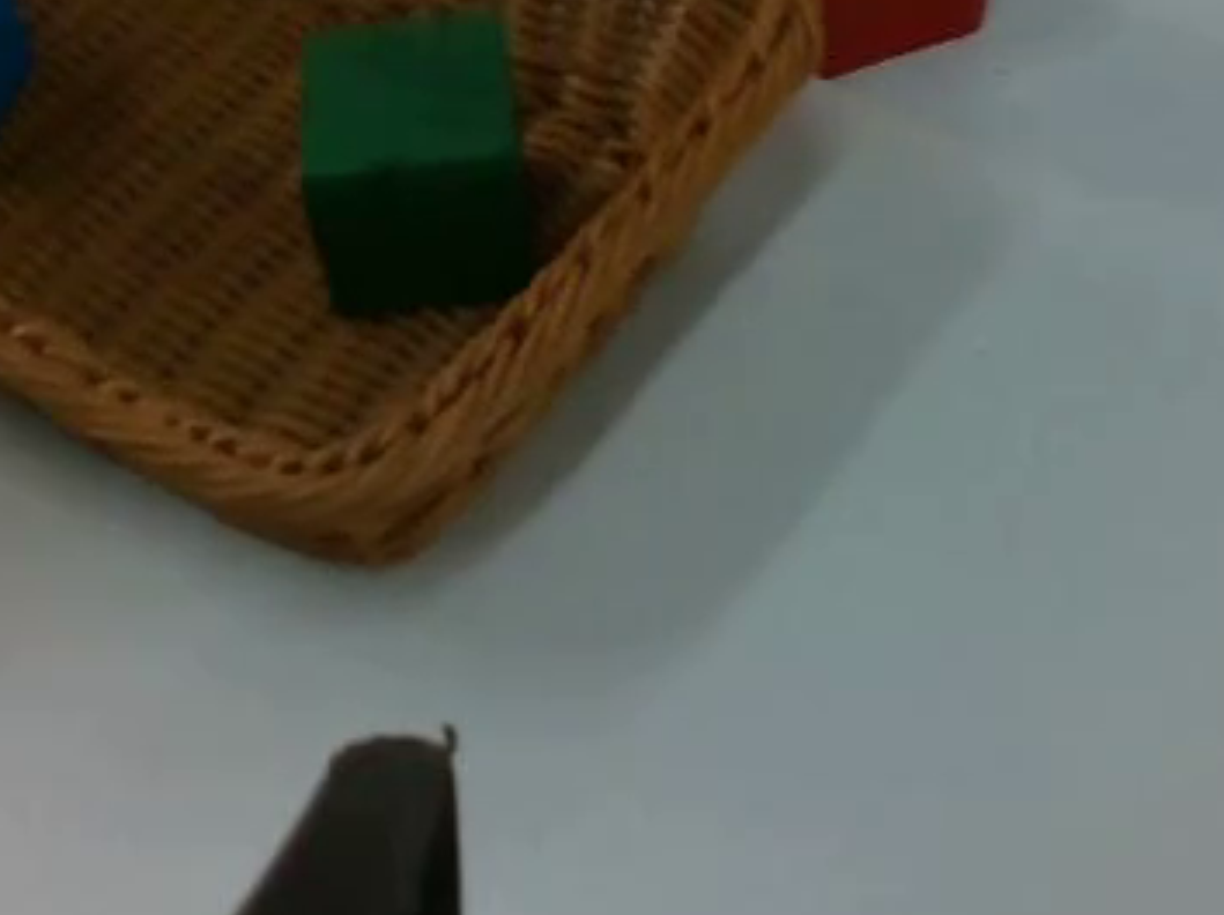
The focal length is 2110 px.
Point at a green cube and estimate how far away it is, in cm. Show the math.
Location: (417, 178)
Edges: (395, 23), (431, 306)
Apparent span = √((431 − 395)² + (306 − 23)²) = 285 px
Actual span ≈ 6.6 cm
Depth = focal length × actual span / apparent span = 2110 × 6.6 / 285 = 48.9 cm
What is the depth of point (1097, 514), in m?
0.468
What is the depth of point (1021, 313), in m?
0.507
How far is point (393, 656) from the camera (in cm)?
45.5
